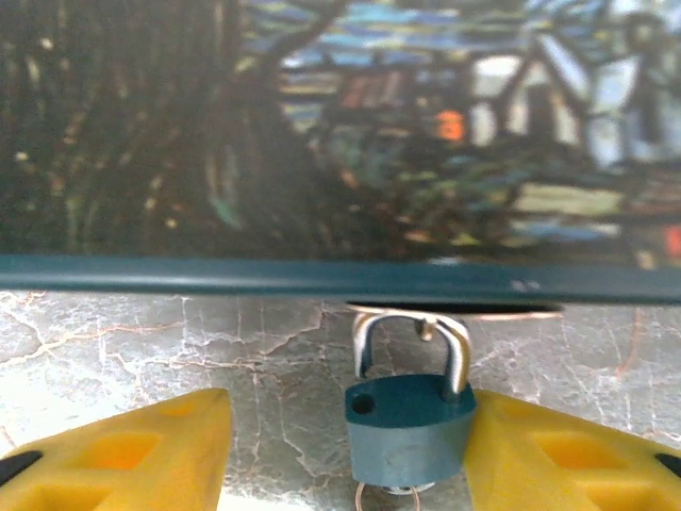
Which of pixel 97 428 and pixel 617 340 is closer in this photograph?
pixel 97 428

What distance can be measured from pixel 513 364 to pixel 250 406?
6.8 cm

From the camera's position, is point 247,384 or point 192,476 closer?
point 192,476

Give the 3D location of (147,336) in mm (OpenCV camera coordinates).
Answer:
(-53, 23, 111)

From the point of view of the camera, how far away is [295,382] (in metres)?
0.11

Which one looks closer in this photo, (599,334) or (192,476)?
(192,476)

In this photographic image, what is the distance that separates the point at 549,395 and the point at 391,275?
0.08 meters

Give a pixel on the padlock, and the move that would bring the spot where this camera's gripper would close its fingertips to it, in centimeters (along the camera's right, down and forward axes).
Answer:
(410, 437), offset (1.2, -0.1, -1.6)

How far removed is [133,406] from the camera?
0.11 metres

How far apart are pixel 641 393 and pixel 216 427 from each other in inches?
4.01

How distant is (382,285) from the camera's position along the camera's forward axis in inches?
1.84

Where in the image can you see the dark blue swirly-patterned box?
(320, 128)

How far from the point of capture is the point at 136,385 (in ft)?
0.36

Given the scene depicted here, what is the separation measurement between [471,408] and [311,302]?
0.157ft

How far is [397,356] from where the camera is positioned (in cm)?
10.7

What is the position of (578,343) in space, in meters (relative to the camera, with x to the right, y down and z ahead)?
(0.059, 0.023, 0.105)

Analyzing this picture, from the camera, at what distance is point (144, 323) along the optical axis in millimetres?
112

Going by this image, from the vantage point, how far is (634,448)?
0.215 ft

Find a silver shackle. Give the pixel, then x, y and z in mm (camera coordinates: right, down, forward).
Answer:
[459, 349], at (21, 18, 78)

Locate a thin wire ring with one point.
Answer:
(388, 496)

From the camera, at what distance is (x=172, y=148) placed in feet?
0.16
